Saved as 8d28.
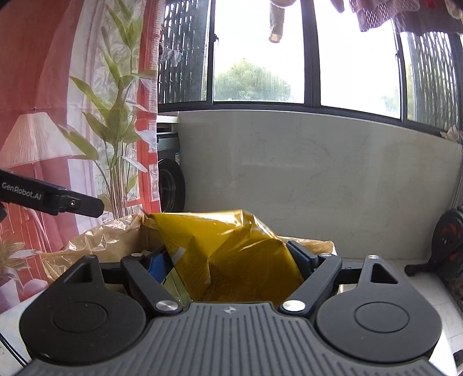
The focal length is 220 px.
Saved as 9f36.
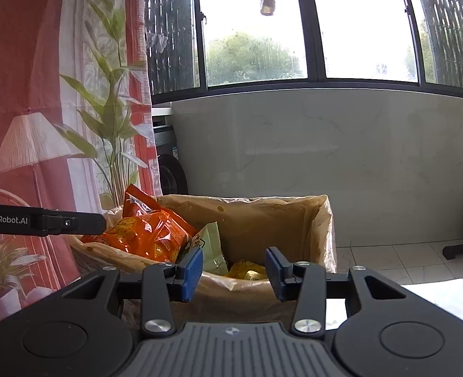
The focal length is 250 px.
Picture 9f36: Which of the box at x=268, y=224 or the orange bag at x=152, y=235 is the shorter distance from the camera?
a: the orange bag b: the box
a
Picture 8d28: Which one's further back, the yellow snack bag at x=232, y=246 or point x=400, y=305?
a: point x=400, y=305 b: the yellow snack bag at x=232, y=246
b
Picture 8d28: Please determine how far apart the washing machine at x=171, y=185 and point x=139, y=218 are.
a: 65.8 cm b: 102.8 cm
b
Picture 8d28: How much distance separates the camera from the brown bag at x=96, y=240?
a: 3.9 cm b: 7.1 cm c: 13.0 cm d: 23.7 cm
d
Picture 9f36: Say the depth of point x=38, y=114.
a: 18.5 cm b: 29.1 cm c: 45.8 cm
c
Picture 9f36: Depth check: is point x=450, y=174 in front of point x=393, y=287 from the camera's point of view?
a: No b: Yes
a
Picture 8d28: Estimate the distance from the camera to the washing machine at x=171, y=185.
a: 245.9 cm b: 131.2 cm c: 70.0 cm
b
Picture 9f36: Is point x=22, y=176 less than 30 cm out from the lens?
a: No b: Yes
a
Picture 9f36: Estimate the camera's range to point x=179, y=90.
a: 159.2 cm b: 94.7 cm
a
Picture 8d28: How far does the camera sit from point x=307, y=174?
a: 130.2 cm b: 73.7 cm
a
